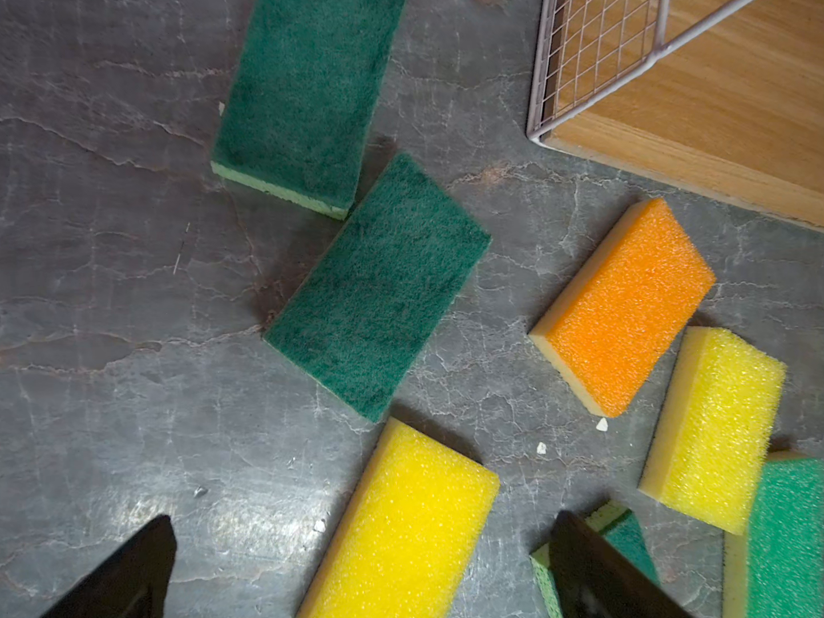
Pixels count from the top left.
Operator: Which way would a fan aimed from the orange-topped sponge at (604, 334) at the dark green sponge at (775, 557) push the air, right or left as seen by the camera?
Robot: right
Operator: With 12 o'clock as straight ahead, which is closer to the direction of the dark green sponge at (775, 557) for a viewer at the camera looking where it looks: 3 o'clock or 9 o'clock?
Robot: 3 o'clock
Operator: If you stood behind the camera looking the way it points, which hand would be on the side of the orange-topped sponge at (604, 334): right or left?
Robot: right
